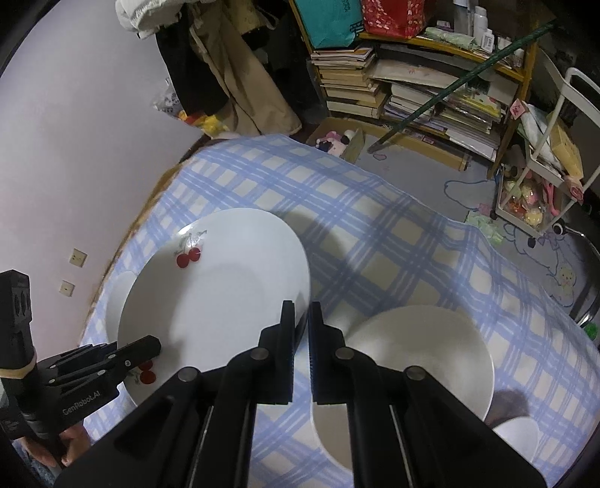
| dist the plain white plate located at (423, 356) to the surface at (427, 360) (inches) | 0.2 |
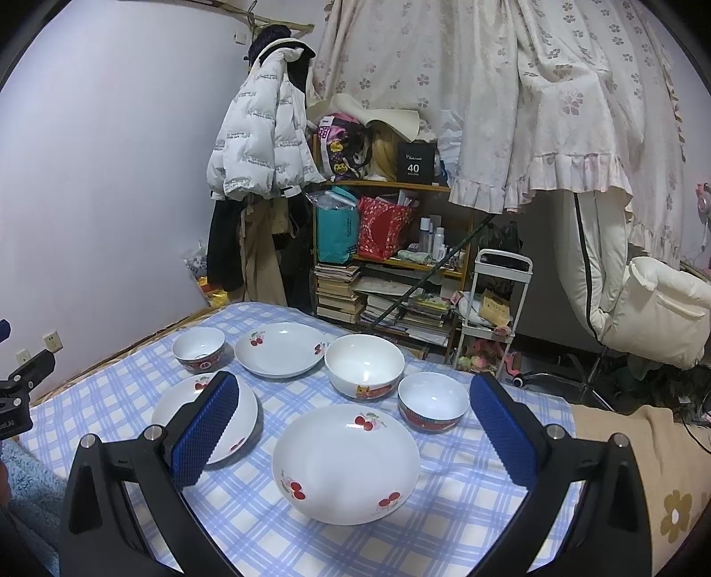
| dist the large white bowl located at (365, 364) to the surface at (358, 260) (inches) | 31.9 |
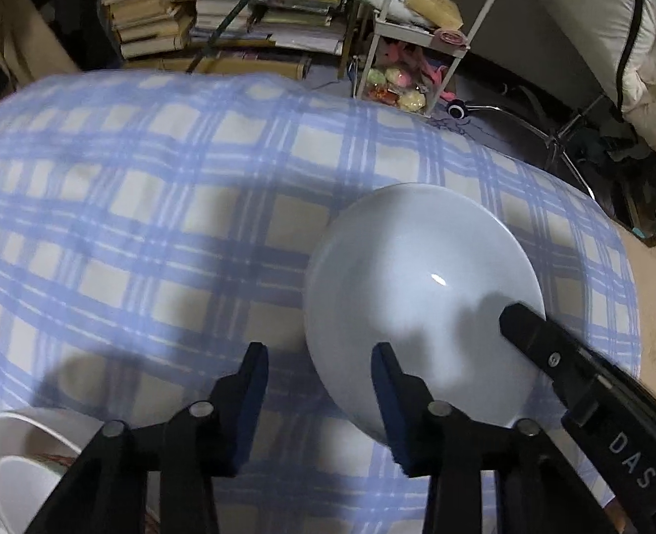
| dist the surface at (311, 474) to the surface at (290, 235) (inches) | 4.8 |
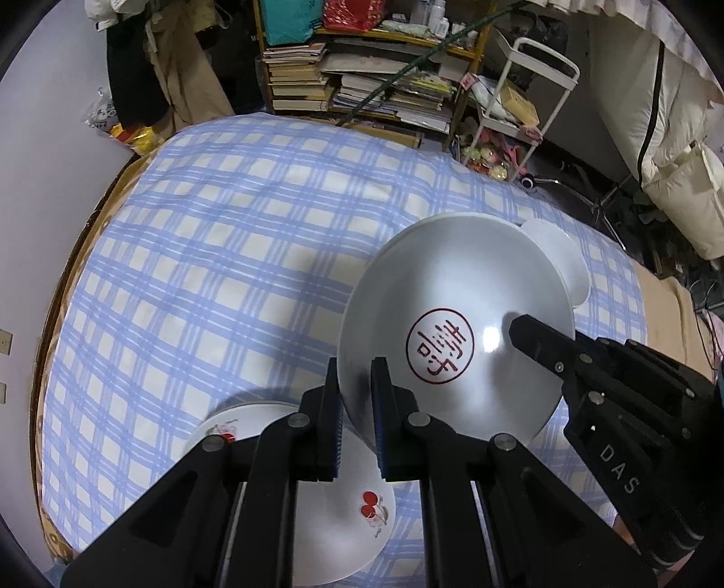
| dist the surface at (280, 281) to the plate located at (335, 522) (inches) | 9.4 |
